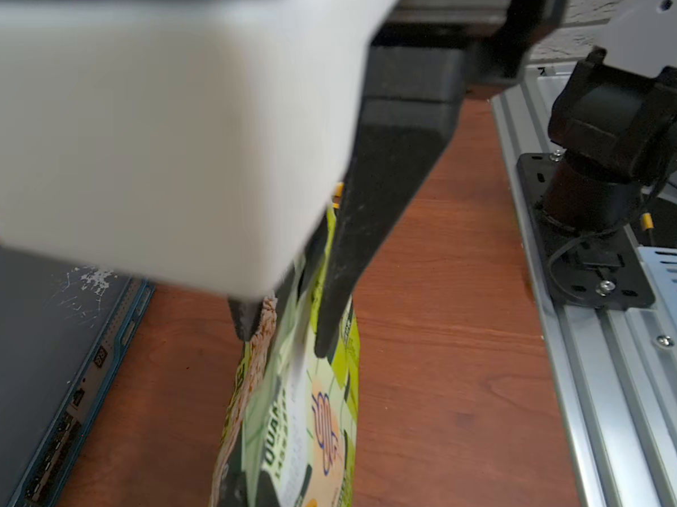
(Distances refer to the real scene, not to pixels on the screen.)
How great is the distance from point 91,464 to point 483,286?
0.38 m

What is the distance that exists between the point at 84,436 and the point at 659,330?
0.47 m

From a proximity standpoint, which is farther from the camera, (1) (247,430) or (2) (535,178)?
(2) (535,178)

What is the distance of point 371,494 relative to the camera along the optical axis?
27.3cm

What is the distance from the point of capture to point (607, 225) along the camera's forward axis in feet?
1.36

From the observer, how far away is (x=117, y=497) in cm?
25.0

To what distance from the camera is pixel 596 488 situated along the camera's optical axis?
0.959 feet

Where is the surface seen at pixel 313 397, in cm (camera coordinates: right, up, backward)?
(-1.0, -4.8, -13.5)

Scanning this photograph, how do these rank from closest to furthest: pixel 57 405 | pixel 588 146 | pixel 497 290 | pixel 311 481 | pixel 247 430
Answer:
1. pixel 247 430
2. pixel 311 481
3. pixel 57 405
4. pixel 588 146
5. pixel 497 290

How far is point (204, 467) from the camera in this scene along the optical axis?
270 millimetres

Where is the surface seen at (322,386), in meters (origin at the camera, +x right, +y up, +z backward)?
(-0.007, -0.049, -0.149)

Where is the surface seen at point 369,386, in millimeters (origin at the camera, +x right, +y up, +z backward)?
(22, -103, -325)

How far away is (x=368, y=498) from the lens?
271 millimetres

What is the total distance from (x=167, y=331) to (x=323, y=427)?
0.836 ft

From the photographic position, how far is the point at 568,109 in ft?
1.20

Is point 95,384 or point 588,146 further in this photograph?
point 588,146

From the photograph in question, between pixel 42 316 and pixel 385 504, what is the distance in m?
0.32

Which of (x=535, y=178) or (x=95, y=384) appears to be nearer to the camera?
(x=95, y=384)

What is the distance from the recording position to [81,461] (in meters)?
0.26

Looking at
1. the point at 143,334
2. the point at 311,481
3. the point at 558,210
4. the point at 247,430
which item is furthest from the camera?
the point at 558,210

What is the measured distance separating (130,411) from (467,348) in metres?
0.29

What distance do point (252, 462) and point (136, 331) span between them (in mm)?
302

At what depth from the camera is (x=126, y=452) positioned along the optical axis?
0.887 ft
